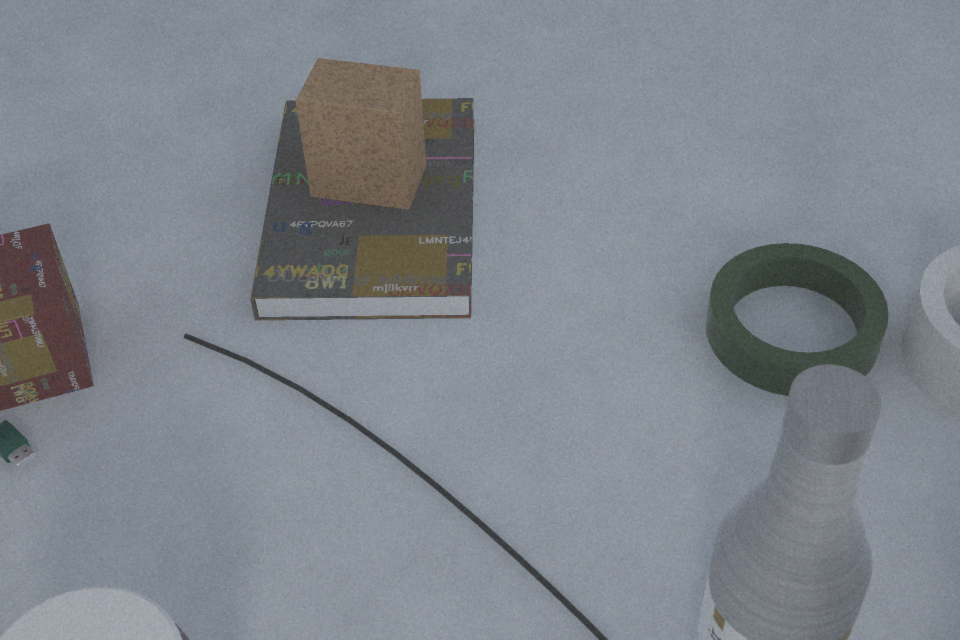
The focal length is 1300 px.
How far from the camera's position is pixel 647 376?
746 millimetres

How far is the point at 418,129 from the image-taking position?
2.663 feet

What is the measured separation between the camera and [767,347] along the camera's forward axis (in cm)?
72.7

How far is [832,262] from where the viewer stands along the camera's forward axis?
0.772m

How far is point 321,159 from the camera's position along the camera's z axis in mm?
804

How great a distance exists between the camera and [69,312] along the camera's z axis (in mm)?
721

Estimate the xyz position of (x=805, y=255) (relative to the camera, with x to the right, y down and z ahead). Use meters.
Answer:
(0.195, -0.039, 0.777)

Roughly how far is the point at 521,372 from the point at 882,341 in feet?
0.680

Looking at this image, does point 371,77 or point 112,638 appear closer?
point 112,638

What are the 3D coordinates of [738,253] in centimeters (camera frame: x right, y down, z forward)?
(16.2, -4.2, 81.4)

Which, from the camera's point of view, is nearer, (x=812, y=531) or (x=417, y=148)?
(x=812, y=531)

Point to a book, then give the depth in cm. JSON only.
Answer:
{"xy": [368, 240], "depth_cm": 80.1}

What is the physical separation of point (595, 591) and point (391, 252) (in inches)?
9.99

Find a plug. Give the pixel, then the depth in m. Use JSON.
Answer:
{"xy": [14, 445], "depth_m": 0.710}

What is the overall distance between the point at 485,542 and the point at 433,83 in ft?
1.300

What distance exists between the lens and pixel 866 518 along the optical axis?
676mm

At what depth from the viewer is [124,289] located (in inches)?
31.67

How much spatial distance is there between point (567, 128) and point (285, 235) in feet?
0.726

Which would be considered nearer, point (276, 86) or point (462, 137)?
point (462, 137)
